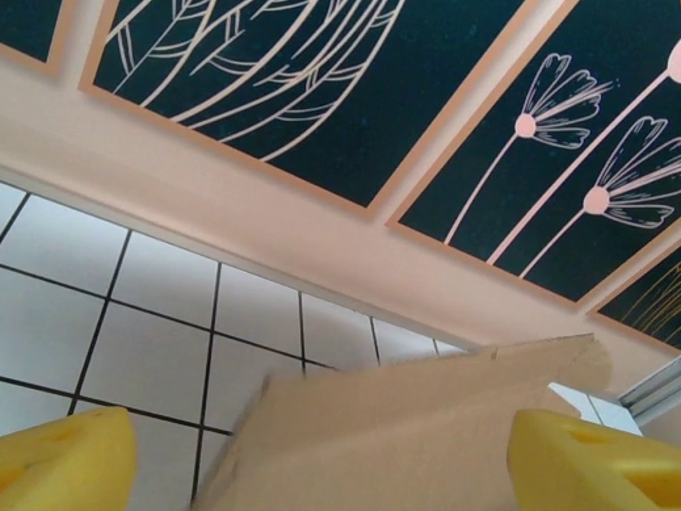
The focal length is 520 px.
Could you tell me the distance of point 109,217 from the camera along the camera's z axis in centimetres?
52.0

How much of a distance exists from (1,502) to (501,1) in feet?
1.657

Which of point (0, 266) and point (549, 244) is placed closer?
point (0, 266)

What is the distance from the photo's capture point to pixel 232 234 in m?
0.591

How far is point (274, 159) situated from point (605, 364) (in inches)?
24.64

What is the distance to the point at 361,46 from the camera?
470 mm

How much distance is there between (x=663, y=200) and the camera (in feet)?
2.058

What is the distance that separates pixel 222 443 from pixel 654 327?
2.209 ft

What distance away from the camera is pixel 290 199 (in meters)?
0.570

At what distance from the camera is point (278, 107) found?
1.638 feet

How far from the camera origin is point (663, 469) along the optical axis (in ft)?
0.244

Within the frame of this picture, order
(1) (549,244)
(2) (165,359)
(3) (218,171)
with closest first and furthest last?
(2) (165,359)
(3) (218,171)
(1) (549,244)

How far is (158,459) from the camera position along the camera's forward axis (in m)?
0.380

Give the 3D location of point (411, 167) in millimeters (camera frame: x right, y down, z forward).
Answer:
(75, -95, 561)

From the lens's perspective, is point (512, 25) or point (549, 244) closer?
point (512, 25)

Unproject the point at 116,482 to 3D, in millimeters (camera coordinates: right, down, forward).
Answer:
(-38, 38, 86)

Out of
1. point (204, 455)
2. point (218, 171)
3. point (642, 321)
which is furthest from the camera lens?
point (642, 321)

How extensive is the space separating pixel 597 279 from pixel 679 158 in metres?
0.185

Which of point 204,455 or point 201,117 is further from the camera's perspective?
point 201,117

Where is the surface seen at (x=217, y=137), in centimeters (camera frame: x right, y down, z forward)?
(-12.4, -11.9, 51.3)

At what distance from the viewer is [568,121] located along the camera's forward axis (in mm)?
544

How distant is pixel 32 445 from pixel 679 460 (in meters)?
0.092

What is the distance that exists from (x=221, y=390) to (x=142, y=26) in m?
0.325
